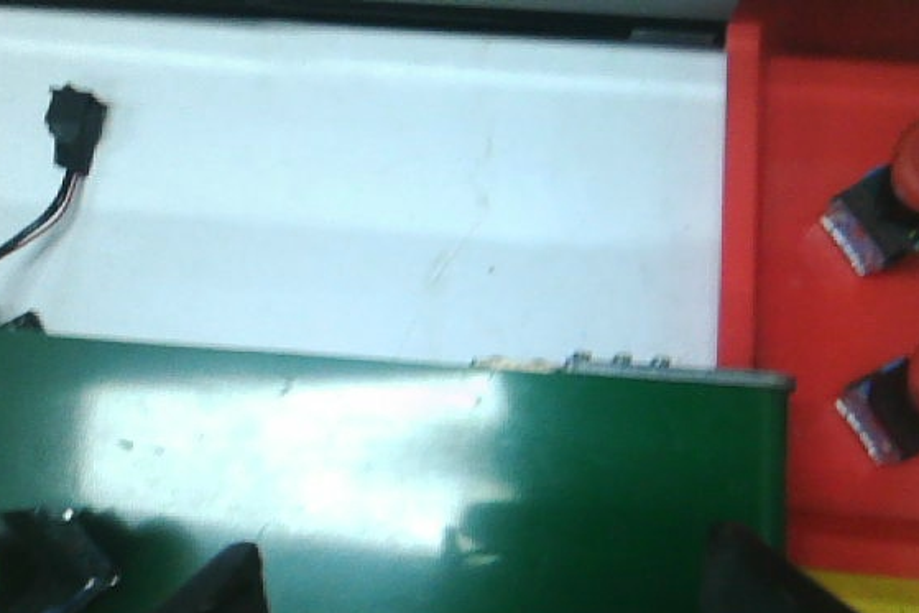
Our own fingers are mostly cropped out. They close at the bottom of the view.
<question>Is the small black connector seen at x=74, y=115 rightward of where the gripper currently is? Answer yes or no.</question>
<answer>no</answer>
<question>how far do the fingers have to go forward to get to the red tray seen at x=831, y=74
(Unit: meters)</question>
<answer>Roughly 0.298 m.</answer>
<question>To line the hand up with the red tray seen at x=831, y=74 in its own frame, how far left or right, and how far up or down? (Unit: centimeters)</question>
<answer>It's 15.6 cm right and 6.9 cm up.</answer>
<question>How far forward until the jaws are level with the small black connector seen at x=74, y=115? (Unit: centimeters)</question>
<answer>28.9 cm forward.</answer>
